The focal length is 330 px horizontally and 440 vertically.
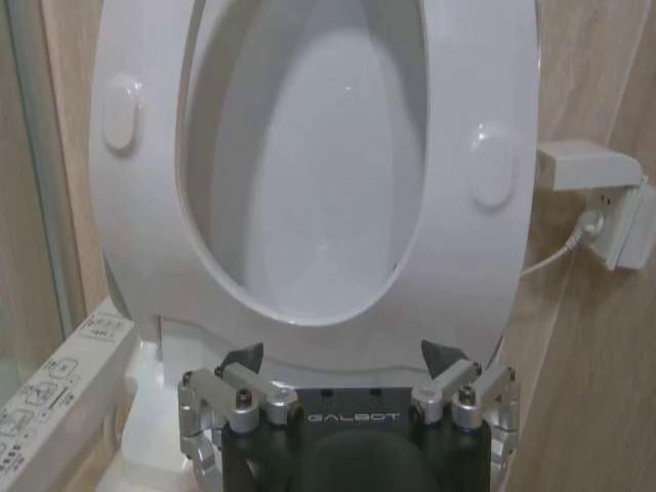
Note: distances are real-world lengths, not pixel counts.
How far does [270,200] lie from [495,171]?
0.744 ft

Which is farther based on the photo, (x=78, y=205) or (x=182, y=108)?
(x=78, y=205)

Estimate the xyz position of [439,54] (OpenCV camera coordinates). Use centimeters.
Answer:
(7.6, -10.3, 23.1)

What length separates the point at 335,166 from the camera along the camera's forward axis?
352mm

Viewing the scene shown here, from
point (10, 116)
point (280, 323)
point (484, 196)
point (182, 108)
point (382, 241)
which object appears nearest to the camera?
point (484, 196)

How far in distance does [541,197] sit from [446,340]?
468mm

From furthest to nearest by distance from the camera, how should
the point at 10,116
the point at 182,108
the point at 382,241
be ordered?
the point at 10,116 → the point at 382,241 → the point at 182,108

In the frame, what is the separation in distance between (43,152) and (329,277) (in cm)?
71.5

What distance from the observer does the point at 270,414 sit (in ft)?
0.39

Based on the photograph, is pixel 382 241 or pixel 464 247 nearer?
pixel 464 247

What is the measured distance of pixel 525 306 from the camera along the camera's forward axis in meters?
0.69

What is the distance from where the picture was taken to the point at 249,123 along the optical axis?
342 mm

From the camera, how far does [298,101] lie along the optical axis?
343mm

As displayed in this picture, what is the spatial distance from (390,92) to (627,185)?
38.6cm

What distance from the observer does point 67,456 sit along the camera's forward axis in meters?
0.33

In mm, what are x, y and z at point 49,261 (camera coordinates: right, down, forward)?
(-620, 18, 726)

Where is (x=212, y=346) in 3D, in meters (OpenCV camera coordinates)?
(-0.135, 0.082, 0.378)

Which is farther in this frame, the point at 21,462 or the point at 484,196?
the point at 21,462

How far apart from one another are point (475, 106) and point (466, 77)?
0.02m

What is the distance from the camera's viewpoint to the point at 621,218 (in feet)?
1.58

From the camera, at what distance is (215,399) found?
0.421 ft

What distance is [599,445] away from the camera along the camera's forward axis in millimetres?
543

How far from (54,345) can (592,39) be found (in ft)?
3.92
